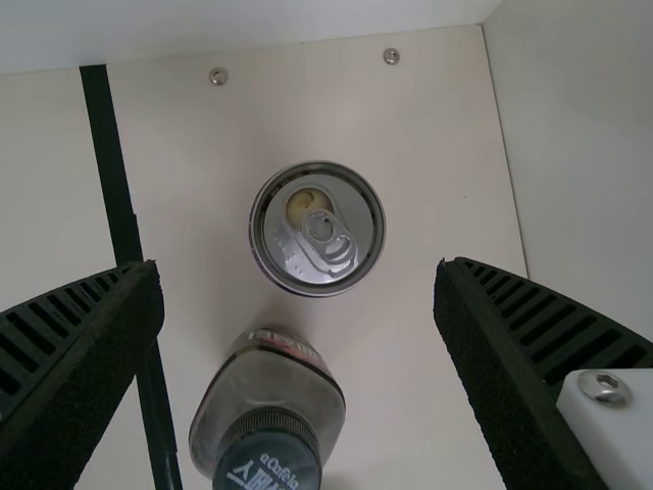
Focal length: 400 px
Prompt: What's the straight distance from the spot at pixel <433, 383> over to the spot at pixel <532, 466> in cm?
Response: 27.4

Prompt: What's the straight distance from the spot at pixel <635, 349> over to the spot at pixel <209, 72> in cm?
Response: 31.1

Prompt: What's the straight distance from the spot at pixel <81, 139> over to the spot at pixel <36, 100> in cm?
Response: 4.1

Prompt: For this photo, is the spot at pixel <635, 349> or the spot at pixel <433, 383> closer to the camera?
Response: spot at pixel <635, 349>

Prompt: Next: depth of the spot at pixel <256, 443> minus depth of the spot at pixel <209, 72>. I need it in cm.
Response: -16.1

